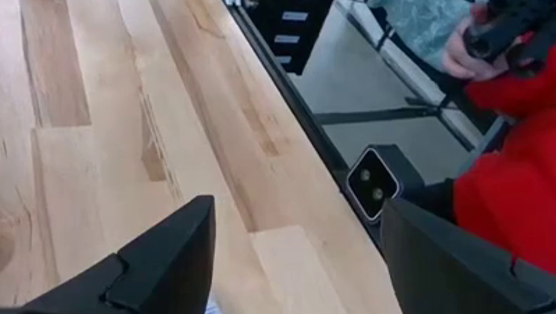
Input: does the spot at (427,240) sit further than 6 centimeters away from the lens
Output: Yes.
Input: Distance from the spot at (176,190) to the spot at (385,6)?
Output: Roughly 260.7 centimeters.
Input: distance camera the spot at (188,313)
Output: Roughly 8.2 centimeters.
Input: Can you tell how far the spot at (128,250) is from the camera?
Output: The camera is 7.5 centimeters from the spot at (128,250).
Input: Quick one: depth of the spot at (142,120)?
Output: About 36.9 centimeters.
